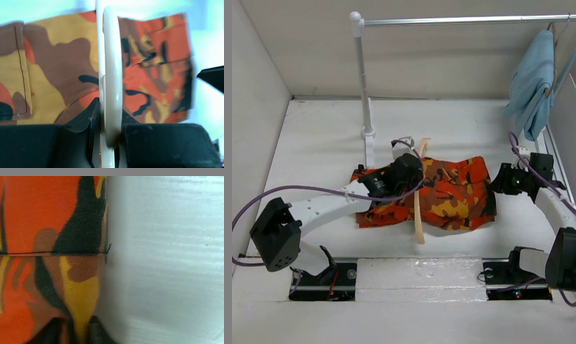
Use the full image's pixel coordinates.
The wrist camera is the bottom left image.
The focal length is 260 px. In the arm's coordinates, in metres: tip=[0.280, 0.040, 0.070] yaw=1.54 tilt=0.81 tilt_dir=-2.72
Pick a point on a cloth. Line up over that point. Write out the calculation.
Cloth: at (81, 307)
Spot straight below the gripper: (76, 322)
Gap right in the picture ≈ 0.004 m
Gap up in the picture ≈ 0.008 m
Picture right, in the arm's axes = (cos(yaw), sin(yaw)) = (cos(1.54), sin(1.54)) = (0.031, 1.000)
Picture up, in the arm's axes = (-sin(yaw), cos(yaw)) = (-1.000, 0.031)
Move = gap right × picture right + gap up × picture up = 0.004 × (0.031, 1.000) + 0.008 × (-1.000, 0.031) = (-0.008, 0.004) m
Goal = tip + move = (0.280, 0.040) + (-0.008, 0.004) = (0.272, 0.044) m
Distance to move = √((-0.008)² + 0.004²) = 0.009 m
Lined up already (within 0.02 m)? 0.009 < 0.02, so yes
